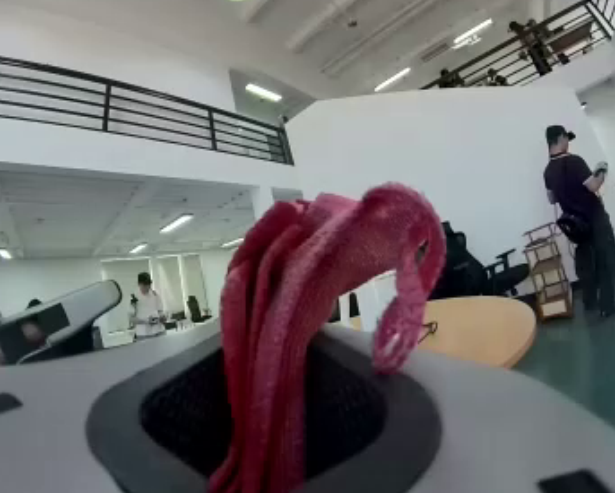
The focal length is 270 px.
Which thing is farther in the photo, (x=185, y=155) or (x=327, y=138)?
(x=327, y=138)

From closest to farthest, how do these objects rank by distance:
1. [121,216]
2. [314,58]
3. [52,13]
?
[52,13] → [121,216] → [314,58]

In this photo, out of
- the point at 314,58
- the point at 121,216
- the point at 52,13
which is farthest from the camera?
the point at 314,58

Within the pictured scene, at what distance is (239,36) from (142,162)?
3874 mm

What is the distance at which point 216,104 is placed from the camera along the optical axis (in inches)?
152.18

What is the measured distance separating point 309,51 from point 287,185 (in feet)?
14.43

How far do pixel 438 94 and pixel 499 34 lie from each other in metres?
6.63

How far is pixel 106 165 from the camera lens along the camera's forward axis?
88.99 inches

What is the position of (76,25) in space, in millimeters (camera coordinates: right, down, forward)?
(-3202, -2913, 2122)

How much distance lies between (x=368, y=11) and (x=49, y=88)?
22.297 feet

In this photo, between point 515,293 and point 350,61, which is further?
point 350,61

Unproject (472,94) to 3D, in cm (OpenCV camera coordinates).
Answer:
(220.6, -183.4, 291.5)

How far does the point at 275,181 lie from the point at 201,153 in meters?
1.31

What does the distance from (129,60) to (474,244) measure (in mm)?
5349

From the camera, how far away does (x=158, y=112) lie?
3005 mm

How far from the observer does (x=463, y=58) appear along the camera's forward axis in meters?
6.85

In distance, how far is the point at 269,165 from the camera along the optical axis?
13.409ft

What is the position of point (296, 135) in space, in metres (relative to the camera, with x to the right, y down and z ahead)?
(-0.164, -1.946, 4.504)

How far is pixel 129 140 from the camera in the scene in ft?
8.05

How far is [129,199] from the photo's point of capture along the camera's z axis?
3453mm

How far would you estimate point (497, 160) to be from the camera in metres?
2.92

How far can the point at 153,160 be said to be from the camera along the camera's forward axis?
2.66 meters

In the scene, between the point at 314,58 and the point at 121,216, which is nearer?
the point at 121,216
